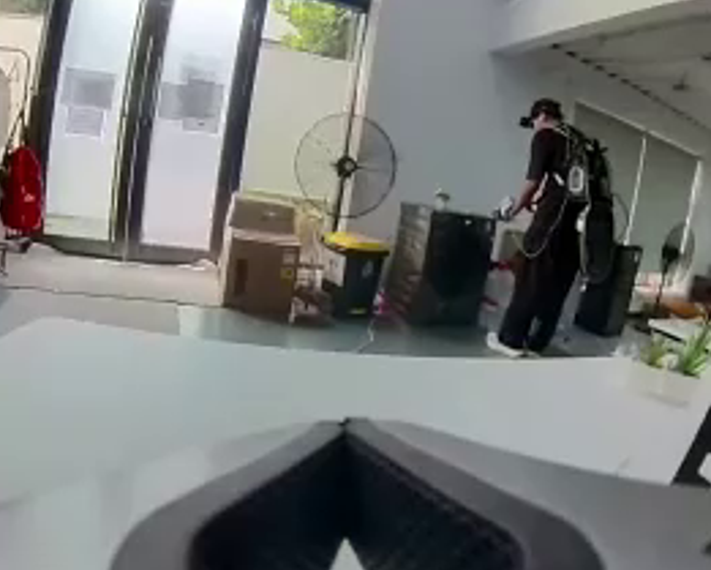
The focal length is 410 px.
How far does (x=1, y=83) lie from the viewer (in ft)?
7.011

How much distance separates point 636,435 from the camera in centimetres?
47.6

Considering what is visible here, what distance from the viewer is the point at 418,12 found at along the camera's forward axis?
3.188 m

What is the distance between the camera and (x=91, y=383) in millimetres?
379

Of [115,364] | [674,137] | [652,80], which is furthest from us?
[674,137]

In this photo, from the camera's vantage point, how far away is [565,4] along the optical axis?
2.645m

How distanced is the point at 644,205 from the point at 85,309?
6.341m

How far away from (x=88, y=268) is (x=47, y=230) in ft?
2.246

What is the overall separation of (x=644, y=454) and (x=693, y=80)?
499.9 centimetres

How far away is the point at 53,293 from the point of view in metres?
2.346

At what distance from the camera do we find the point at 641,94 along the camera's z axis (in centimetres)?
432.2

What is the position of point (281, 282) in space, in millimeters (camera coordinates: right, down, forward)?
(-510, -13, 2832)

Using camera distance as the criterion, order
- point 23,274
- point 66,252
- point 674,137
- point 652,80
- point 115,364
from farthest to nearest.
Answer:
1. point 674,137
2. point 652,80
3. point 66,252
4. point 23,274
5. point 115,364

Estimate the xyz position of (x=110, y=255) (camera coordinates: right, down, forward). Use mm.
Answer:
(-2114, -215, 3220)

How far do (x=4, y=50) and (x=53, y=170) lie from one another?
106.1 centimetres

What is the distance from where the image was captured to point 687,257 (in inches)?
204.38

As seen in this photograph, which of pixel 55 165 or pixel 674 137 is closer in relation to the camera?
pixel 55 165

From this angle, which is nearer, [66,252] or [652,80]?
[66,252]

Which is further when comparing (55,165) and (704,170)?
(704,170)

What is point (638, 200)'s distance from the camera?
4.873 meters

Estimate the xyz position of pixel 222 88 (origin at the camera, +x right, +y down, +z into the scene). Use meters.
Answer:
(-1.145, -1.658, 3.140)

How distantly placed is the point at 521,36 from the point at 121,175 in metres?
3.741

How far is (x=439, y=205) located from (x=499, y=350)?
1.198m
